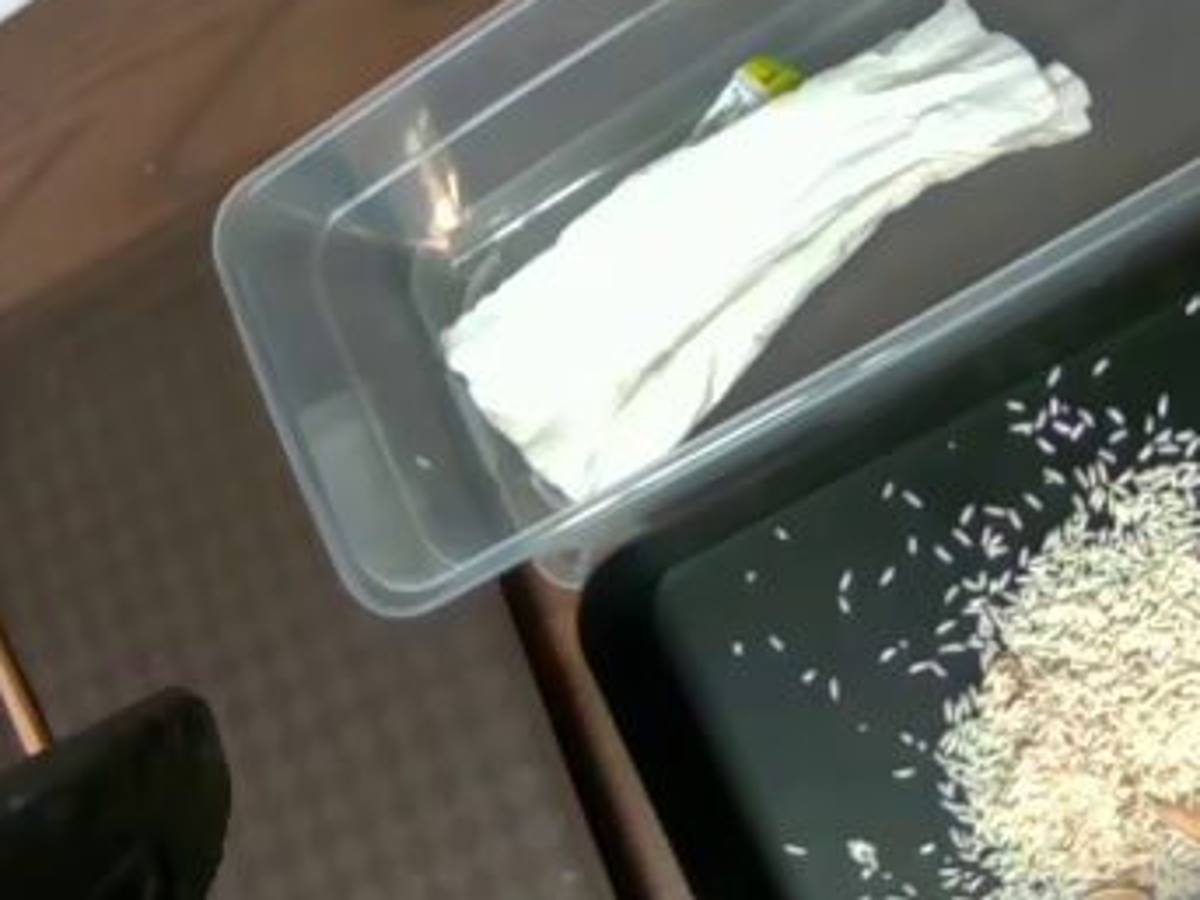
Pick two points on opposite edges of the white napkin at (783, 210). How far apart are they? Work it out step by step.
Real size ≈ 19.6 cm
Edges: (496, 430), (1008, 39)
Size in pixels = sqrt((1008 - 496)^2 + (430 - 39)^2) = 644 px
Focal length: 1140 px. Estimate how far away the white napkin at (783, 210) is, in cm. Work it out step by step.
Distance from the camera = focal length * real size / size in pixels = 1140 * 19.6 / 644 = 34.7 cm
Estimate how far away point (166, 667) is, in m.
0.42
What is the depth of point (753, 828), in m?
0.36
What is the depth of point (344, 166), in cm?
32.0
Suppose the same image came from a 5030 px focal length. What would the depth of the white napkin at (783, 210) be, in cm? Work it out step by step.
Distance from the camera = focal length * real size / size in pixels = 5030 * 19.6 / 644 = 153.1 cm
